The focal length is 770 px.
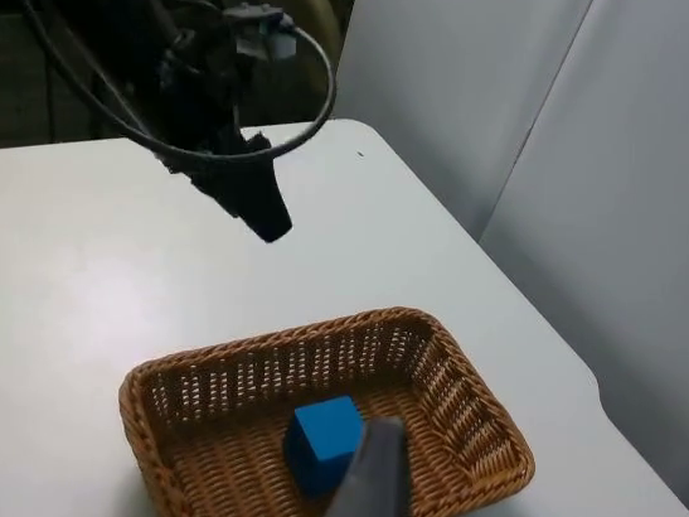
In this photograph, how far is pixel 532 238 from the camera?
92.6 cm

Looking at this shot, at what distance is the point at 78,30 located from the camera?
45.2 centimetres

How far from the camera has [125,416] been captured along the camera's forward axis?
55.2cm

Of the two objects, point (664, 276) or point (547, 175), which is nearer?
point (664, 276)

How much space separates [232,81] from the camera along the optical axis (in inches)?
19.94

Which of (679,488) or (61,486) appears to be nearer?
(61,486)

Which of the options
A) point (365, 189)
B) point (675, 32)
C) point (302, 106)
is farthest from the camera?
point (302, 106)

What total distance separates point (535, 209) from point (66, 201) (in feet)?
1.726

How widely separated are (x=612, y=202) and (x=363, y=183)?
30.3 centimetres

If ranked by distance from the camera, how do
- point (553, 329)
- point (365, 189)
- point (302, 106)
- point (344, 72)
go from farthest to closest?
point (302, 106), point (344, 72), point (365, 189), point (553, 329)

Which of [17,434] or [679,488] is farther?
[679,488]

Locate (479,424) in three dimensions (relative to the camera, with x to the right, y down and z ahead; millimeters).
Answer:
(116, 143, 659)

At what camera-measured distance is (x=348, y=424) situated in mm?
598

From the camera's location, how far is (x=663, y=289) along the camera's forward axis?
77.7cm

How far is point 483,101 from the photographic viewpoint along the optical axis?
95.5cm

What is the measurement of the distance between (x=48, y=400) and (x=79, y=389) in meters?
0.025

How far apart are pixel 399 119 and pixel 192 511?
70.2cm

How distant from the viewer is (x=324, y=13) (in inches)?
72.95

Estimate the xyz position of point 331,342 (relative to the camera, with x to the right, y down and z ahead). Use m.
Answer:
(-0.011, 0.074, 0.674)

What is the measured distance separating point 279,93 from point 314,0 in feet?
1.546

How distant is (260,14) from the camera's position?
0.523 m

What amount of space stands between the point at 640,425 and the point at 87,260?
23.53 inches

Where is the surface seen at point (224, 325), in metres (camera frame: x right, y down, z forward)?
(-0.113, 0.064, 0.728)
